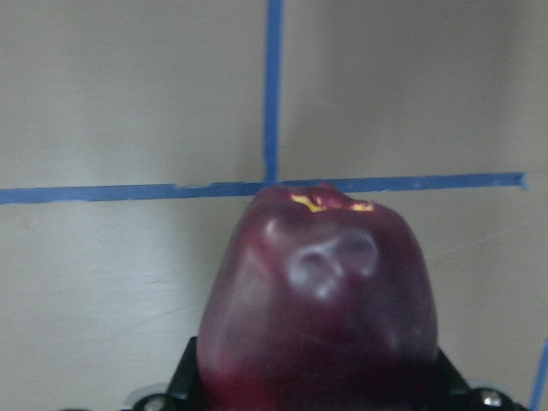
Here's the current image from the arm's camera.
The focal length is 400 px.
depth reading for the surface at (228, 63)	10 inches.
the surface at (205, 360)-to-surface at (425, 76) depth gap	5 inches.
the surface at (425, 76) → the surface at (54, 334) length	12 inches.
